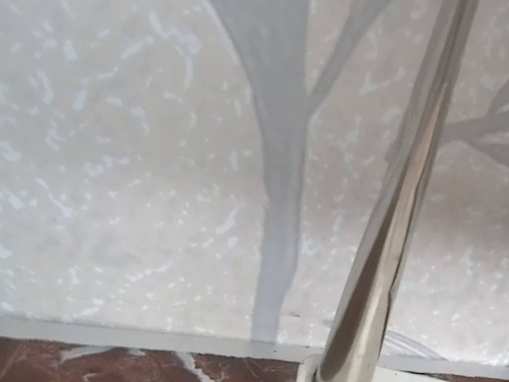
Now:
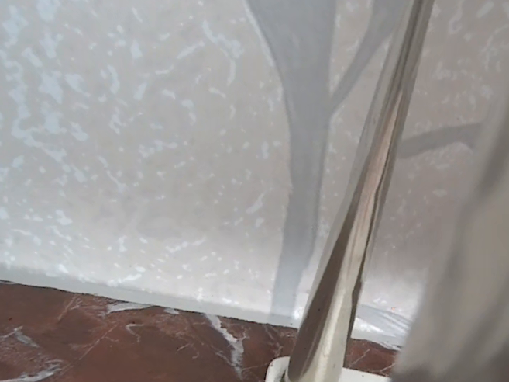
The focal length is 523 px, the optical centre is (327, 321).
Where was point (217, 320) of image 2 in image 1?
[190, 359]
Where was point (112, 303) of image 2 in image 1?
[66, 349]
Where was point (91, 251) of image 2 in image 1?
[38, 286]
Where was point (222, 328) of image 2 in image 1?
[197, 369]
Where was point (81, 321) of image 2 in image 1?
[29, 376]
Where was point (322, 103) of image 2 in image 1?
[299, 104]
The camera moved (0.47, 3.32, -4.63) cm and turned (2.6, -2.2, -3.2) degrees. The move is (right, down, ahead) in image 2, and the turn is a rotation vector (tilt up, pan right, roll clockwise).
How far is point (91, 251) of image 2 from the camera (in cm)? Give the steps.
Same point in image 1: (38, 286)
Lens distortion: small, but non-square pixels can throw off triangulation
Estimated depth ≈ 39.3 cm
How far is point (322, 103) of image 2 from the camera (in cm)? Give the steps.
Same point in image 1: (299, 104)
Lens distortion: small, but non-square pixels can throw off triangulation
Estimated depth ≈ 34.3 cm
